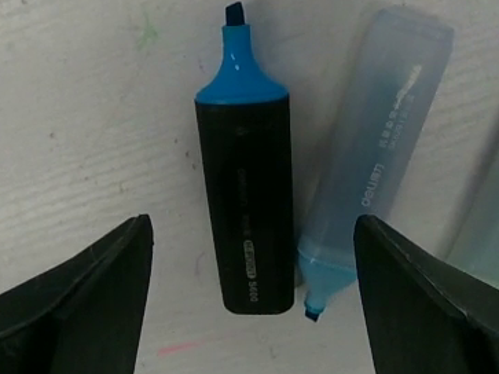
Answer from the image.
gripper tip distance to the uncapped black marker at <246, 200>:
0.012 metres
